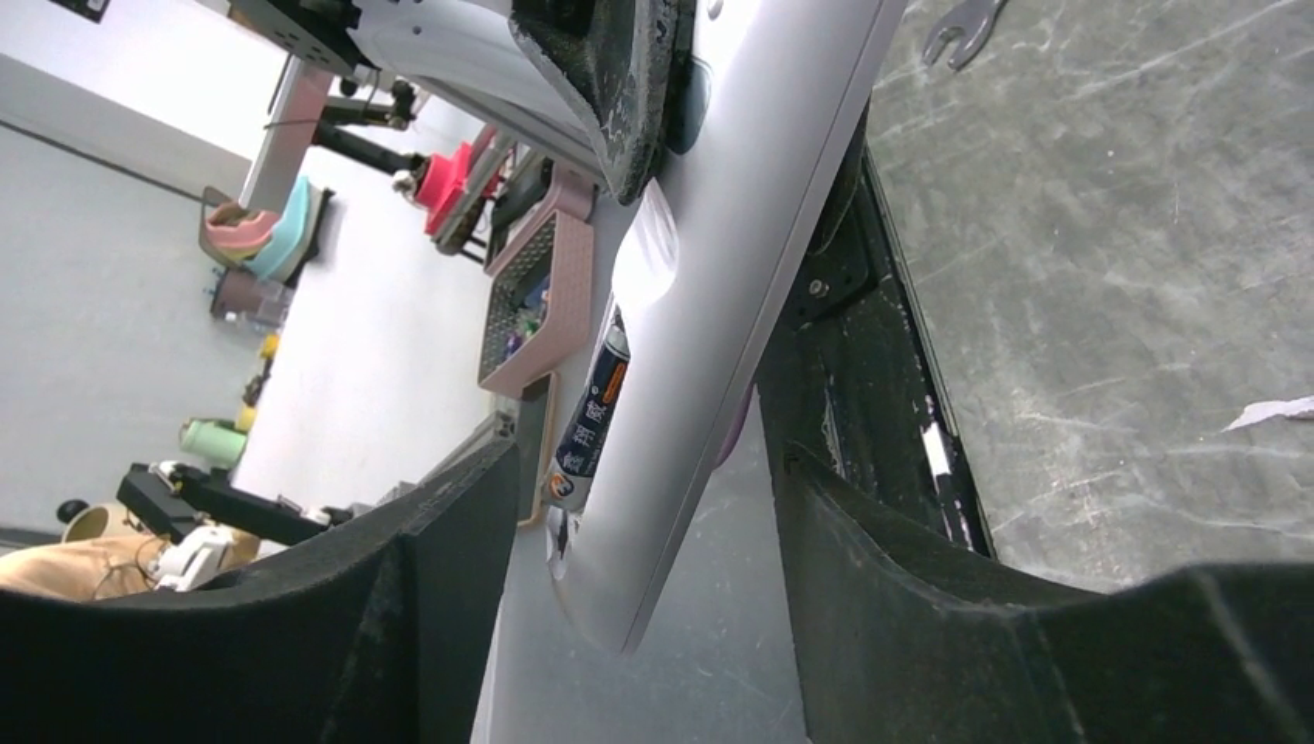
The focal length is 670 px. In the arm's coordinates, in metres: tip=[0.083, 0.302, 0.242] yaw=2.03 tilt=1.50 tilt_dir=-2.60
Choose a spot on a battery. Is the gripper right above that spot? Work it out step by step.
Battery: at (567, 479)
Going straight down, the gripper lands at: (643, 453)
Offset right in the picture ≈ -0.002 m
Offset up in the picture ≈ -0.011 m
Picture right, in the arm's axes = (cos(yaw), sin(yaw)) = (cos(2.03), sin(2.03)) = (-0.443, 0.896)
Picture up, in the arm's axes = (-sin(yaw), cos(yaw)) = (-0.896, -0.443)
Move = offset right · picture right + offset up · picture up = -0.002 · (-0.443, 0.896) + (-0.011) · (-0.896, -0.443) = (0.011, 0.003) m
Target = tip + move = (0.083, 0.302) + (0.011, 0.003) = (0.094, 0.305) m
Length of the move = √(0.011² + 0.003²) = 0.011 m
Lined up (within 0.02 m)? 0.011 < 0.02, so yes
